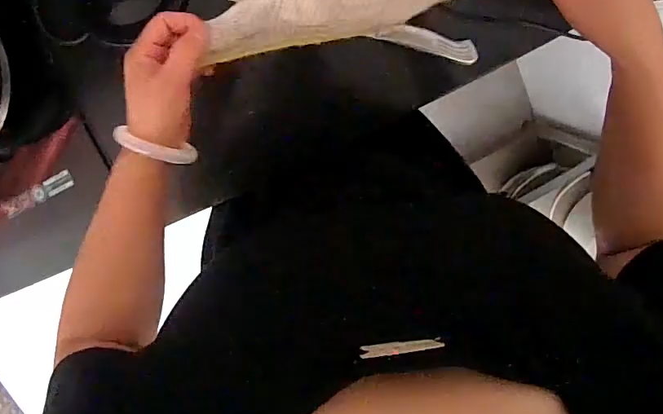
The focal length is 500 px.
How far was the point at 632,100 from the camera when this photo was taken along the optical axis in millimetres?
276

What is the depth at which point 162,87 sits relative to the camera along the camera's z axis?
1.151 ft

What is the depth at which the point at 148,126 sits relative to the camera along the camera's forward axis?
36.2 cm

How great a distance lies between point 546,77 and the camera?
49.73 inches

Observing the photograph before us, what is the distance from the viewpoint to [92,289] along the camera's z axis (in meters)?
0.36

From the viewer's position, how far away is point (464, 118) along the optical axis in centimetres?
116.2

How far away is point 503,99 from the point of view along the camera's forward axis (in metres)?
1.21

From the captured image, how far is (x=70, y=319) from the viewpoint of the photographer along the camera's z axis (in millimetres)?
354
